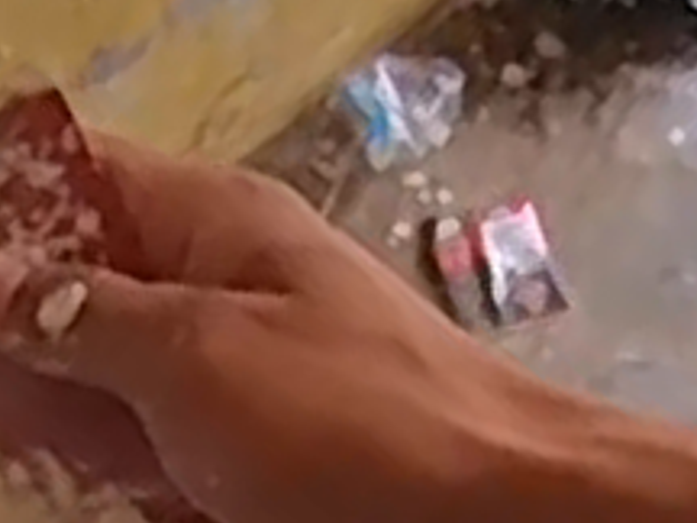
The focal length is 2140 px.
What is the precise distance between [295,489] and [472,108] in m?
1.207

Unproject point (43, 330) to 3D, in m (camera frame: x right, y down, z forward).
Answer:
(-0.058, 0.013, 0.404)

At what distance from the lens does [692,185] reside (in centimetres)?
158.2

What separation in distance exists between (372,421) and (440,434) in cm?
1.2

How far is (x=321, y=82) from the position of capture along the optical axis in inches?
60.95

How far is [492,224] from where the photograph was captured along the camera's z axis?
1.532m

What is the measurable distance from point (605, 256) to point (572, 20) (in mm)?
199

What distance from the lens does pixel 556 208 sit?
60.54 inches

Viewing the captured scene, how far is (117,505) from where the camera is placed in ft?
1.401

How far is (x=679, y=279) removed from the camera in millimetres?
1536

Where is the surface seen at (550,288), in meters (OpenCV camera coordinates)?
(0.141, 0.019, 1.526)

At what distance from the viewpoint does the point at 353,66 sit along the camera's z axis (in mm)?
1571

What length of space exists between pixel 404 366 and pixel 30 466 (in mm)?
86

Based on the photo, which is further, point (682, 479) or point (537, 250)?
point (537, 250)

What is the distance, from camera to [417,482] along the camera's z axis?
38.5cm

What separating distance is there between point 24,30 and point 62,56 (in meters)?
0.060

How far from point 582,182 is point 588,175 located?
12mm

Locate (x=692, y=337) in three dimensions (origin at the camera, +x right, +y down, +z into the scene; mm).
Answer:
(240, 53, 1532)

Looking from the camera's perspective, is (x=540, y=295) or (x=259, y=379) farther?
(x=540, y=295)

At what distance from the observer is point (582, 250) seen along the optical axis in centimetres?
153.2
